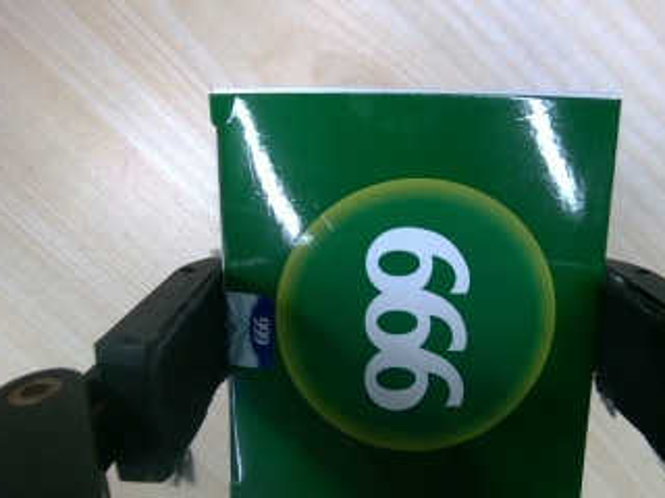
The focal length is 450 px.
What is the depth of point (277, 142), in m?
0.075
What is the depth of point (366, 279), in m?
0.080
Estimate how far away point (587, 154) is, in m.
0.075
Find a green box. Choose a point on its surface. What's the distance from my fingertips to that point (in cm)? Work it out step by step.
Where the fingertips would meet: pixel (400, 275), depth ≈ 11.2 cm
Green box: pixel (416, 202), depth ≈ 7.7 cm
Ahead = object depth - fingertip depth = 7.7 - 11.2 = -3.5 cm
Right of the fingertips ≈ 0.0 cm
Down from the fingertips ≈ -1.4 cm
Total distance = √(ahead² + right² + down²) = √((-3.5)² + 0.0² + (-1.4)²) = 3.8 cm
